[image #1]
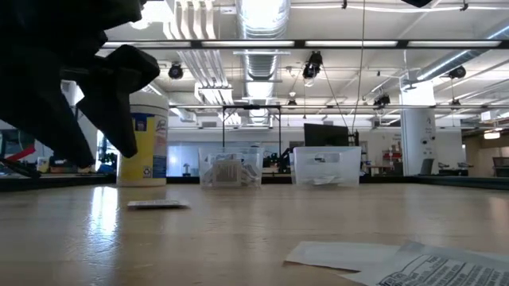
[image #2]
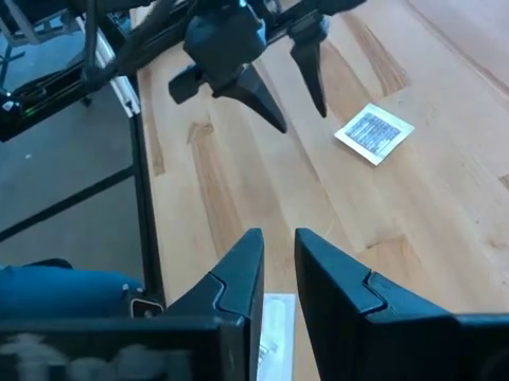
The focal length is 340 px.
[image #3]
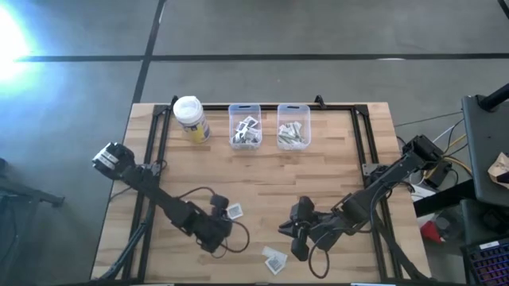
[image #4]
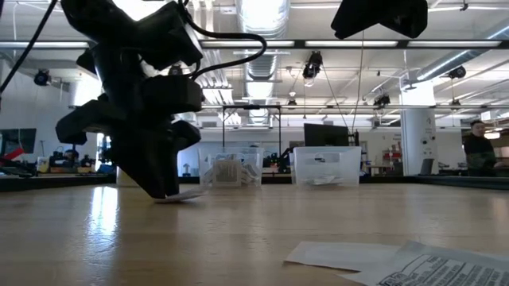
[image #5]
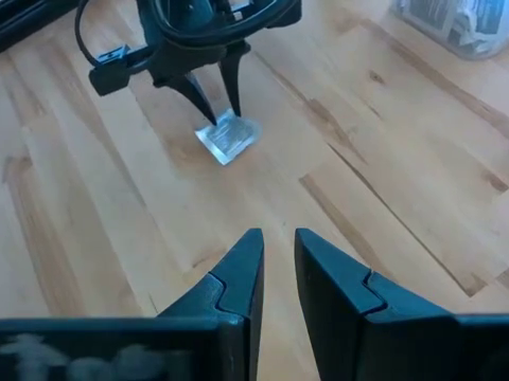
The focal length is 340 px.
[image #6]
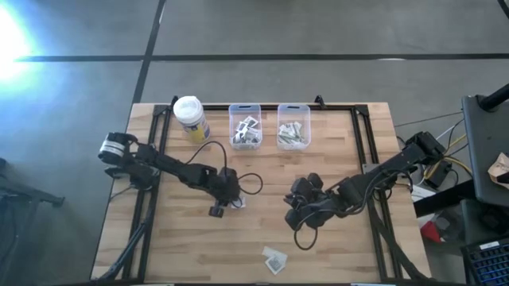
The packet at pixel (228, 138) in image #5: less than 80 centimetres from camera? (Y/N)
Y
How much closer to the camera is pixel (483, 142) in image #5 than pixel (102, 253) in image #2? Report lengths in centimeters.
120.5 centimetres
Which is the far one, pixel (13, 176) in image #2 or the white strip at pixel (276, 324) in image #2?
Pixel (13, 176) in image #2
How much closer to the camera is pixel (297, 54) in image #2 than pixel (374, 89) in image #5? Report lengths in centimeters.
6.7 centimetres
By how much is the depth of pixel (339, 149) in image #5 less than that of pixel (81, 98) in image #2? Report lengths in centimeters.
26.1 centimetres
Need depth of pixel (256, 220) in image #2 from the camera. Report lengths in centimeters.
34.4 centimetres
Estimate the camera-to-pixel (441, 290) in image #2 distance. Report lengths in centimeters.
25.9 centimetres
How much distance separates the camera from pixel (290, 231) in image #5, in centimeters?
29.7 centimetres
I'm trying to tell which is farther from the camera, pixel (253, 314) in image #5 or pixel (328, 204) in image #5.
Pixel (328, 204) in image #5
